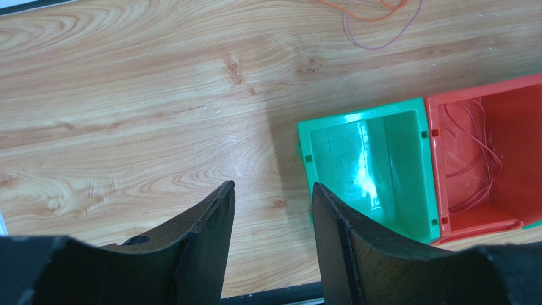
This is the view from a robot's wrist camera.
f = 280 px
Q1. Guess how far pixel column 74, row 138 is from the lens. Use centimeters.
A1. approximately 33.0 cm

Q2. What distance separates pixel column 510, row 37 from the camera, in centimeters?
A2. approximately 32.1 cm

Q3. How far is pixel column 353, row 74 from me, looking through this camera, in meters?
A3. approximately 0.325 m

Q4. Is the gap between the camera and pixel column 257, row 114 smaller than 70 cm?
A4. yes

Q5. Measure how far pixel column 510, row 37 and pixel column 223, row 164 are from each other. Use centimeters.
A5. approximately 37.4 cm

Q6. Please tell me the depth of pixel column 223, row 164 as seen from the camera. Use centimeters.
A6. approximately 33.9 cm

